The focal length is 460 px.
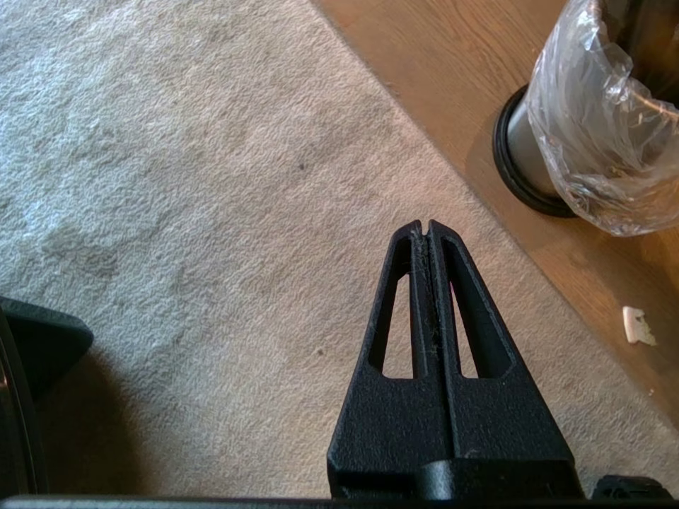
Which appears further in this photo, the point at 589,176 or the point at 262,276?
the point at 262,276

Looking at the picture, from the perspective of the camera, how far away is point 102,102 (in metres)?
0.783

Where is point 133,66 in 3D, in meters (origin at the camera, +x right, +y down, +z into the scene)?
(-0.336, -0.309, 0.792)

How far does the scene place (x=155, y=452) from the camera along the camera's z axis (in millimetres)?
669

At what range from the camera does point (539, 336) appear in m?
0.661

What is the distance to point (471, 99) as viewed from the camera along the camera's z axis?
75.1 cm

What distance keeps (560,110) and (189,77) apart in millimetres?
586

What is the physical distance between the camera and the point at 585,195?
50.3 centimetres

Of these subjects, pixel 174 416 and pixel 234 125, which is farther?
pixel 234 125

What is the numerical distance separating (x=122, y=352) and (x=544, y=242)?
2.151 feet

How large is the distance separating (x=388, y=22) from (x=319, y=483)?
0.741 metres

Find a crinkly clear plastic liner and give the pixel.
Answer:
(647,170)

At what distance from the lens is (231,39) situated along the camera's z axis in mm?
792

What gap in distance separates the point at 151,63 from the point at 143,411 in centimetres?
55.0

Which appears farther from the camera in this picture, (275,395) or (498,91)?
(498,91)

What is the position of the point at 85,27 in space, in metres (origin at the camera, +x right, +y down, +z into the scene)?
(-0.421, -0.378, 0.812)

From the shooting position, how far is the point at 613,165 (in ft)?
1.503

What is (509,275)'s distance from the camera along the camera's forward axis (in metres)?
0.683
